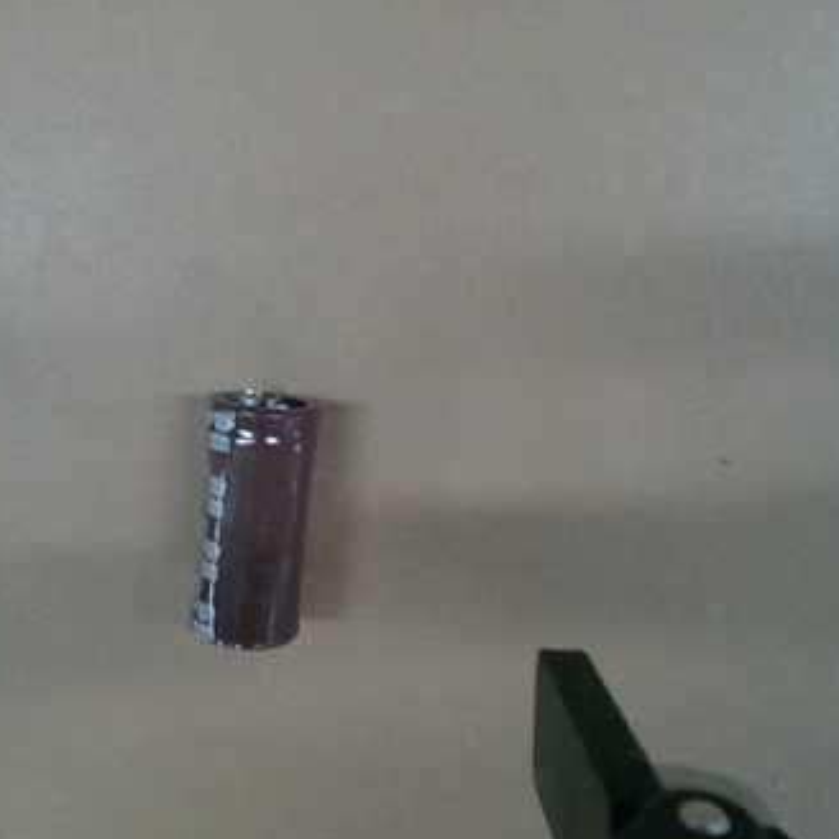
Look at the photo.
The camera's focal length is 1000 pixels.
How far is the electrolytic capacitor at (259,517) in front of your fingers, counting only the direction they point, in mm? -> 82 mm.
